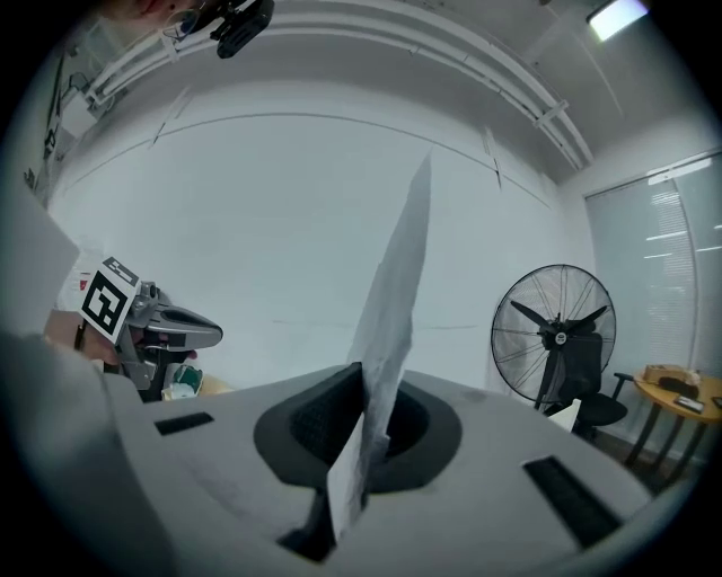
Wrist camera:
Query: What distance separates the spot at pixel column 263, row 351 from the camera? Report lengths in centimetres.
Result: Roughly 63.0 cm from the viewpoint.
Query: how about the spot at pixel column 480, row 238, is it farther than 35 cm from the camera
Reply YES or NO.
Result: YES
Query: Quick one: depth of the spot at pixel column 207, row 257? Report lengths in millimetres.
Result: It's about 595 mm away.
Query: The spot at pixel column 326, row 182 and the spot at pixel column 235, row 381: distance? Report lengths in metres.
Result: Estimated: 0.995 m.
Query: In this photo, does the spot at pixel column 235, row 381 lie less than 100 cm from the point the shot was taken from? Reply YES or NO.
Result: YES
